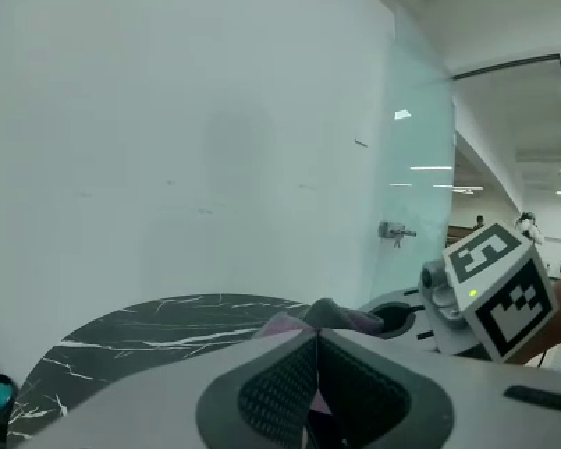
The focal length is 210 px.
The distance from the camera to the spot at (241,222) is thirty inches.
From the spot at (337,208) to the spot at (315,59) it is twenty-eight inches.
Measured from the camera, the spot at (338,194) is thirty-six inches away.
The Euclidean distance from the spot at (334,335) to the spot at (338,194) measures thirty-five inches.
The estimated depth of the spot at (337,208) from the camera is thirty-six inches.
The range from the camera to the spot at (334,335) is four inches.
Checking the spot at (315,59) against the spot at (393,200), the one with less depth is the spot at (315,59).
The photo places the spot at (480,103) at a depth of sixty-one inches.
